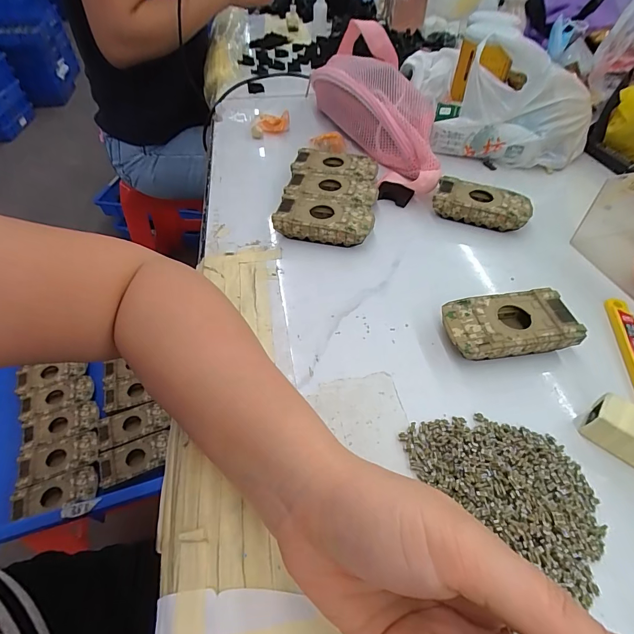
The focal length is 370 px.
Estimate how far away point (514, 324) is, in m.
0.280
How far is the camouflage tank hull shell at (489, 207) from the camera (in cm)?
39.9
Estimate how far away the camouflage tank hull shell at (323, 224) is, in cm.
38.2
